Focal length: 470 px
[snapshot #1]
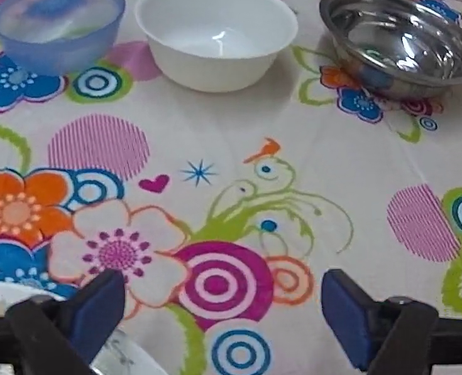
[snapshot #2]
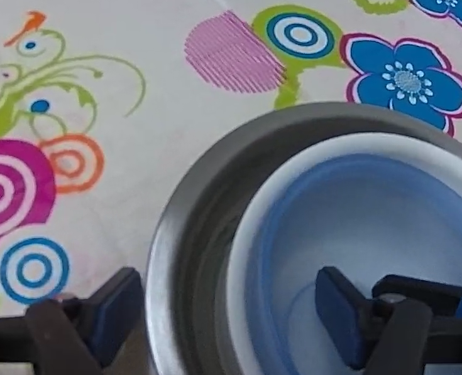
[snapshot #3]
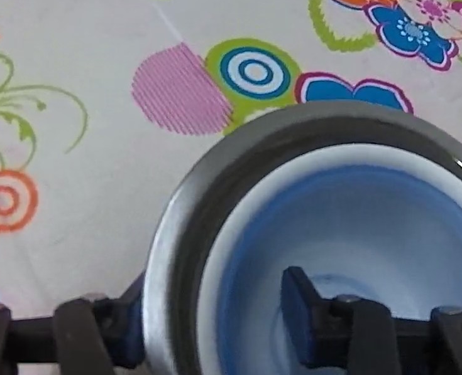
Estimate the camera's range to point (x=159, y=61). 23.6 cm
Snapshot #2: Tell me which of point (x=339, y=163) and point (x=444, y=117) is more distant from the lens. Point (x=444, y=117)
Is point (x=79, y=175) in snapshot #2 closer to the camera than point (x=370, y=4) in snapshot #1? Yep
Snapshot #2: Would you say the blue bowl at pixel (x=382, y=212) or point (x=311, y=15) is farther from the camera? Point (x=311, y=15)
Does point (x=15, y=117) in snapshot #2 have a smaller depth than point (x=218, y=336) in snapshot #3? Nope
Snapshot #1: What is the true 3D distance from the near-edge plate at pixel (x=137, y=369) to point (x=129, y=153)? 14.9 cm
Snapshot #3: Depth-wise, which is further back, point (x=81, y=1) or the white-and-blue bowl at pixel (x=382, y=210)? Point (x=81, y=1)
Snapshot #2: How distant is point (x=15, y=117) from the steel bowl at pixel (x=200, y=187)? 11.0 cm
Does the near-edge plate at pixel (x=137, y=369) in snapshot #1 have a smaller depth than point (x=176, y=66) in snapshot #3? Yep
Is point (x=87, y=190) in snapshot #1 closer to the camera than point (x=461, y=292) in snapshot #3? Nope
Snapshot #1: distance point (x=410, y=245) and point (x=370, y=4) 22.9 cm
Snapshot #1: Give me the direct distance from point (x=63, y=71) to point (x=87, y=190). 9.8 cm
